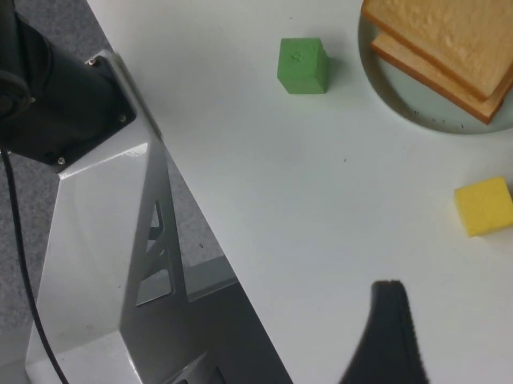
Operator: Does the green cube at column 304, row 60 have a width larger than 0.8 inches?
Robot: yes
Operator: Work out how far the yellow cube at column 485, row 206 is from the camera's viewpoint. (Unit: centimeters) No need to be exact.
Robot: Its depth is about 35 centimeters.
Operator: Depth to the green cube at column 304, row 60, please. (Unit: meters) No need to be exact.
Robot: About 0.40 meters.
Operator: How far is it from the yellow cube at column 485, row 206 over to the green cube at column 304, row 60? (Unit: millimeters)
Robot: Straight line: 186 millimeters.
